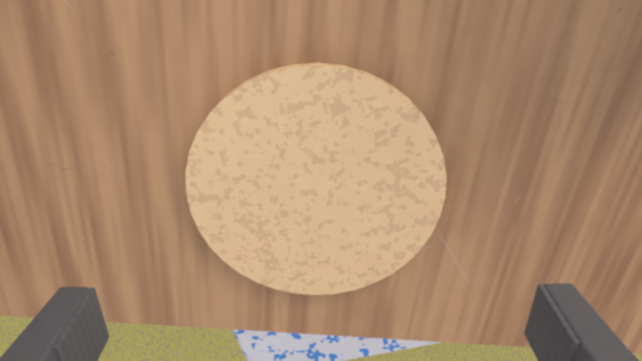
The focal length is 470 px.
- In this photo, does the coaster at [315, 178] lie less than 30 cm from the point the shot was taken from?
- Yes.
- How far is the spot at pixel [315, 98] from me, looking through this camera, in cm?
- 14.9 cm.
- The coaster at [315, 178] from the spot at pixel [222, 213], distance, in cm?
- 3.7 cm.
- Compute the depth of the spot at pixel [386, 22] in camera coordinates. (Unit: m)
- 0.142 m.
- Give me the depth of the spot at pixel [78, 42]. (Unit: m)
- 0.145 m.
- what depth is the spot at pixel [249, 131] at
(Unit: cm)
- 15.4 cm.
